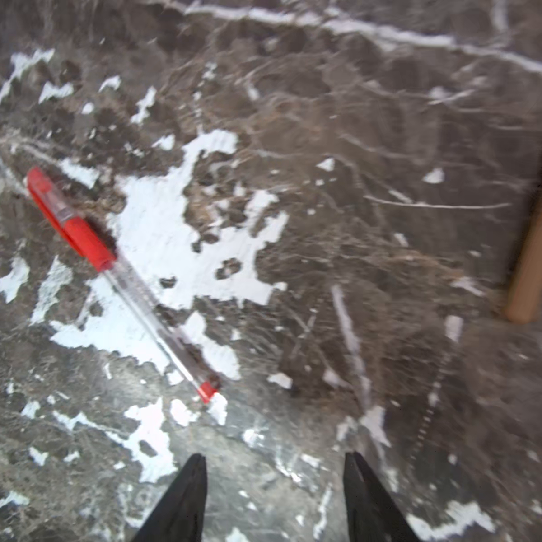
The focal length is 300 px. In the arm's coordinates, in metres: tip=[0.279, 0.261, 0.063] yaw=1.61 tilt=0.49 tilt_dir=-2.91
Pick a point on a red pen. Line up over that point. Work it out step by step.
Red pen: at (67, 221)
Going straight down, the gripper lands at: (295, 383)
Gap right in the image: about -0.119 m
Gap up in the image: about 0.076 m
Image right, in the arm's axes = (cos(yaw), sin(yaw)) = (cos(1.61), sin(1.61)) = (-0.039, 0.999)
Image up, in the arm's axes = (-sin(yaw), cos(yaw)) = (-0.999, -0.039)
Move = gap right * image right + gap up * image up = -0.119 * (-0.039, 0.999) + 0.076 * (-0.999, -0.039) = (-0.071, -0.122) m
Goal = tip + move = (0.279, 0.261) + (-0.071, -0.122) = (0.208, 0.139) m
Length of the move = sqrt((-0.071)^2 + (-0.122)^2) = 0.141 m
Lined up already (within 0.02 m)? 0.141 >= 0.02, so no
